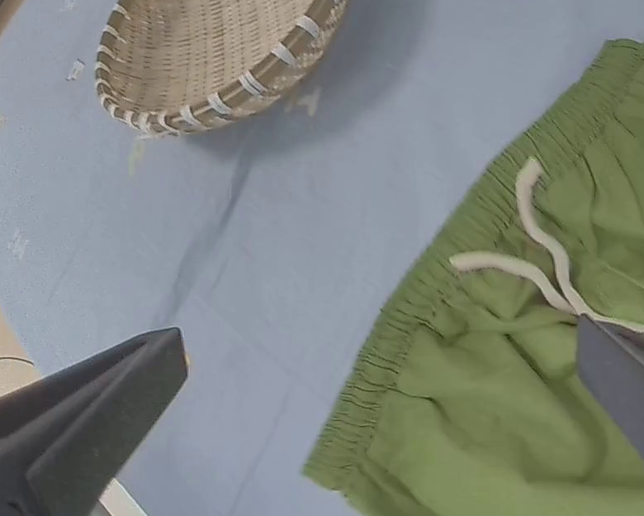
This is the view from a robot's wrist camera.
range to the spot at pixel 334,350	29.4 centimetres
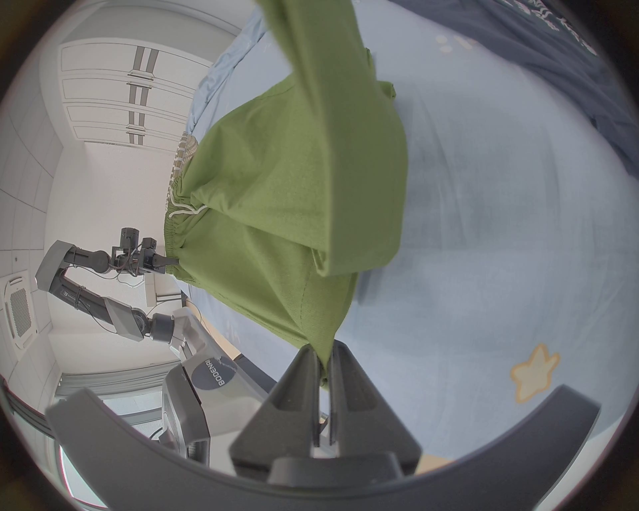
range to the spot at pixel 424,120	8.3 centimetres
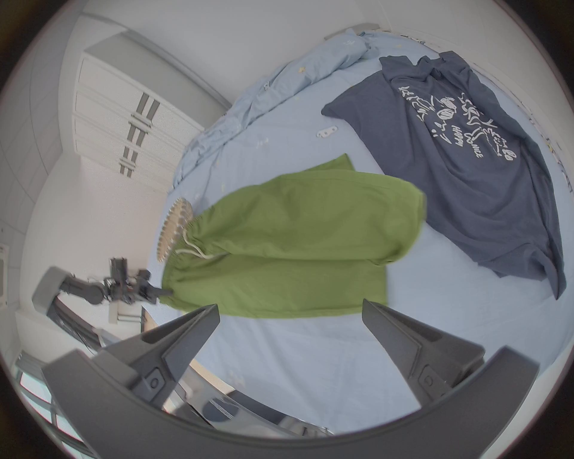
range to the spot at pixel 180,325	5.7 centimetres
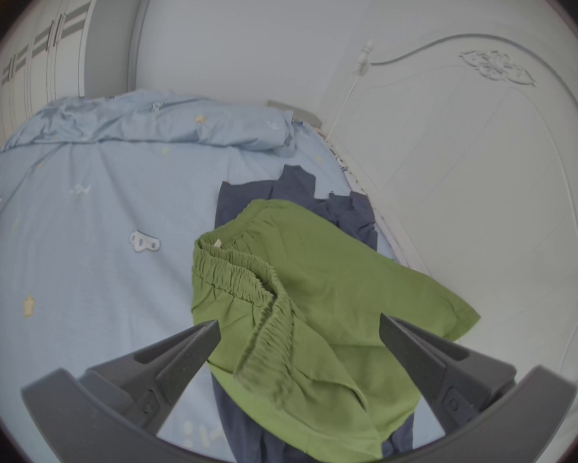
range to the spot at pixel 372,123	55.2 centimetres
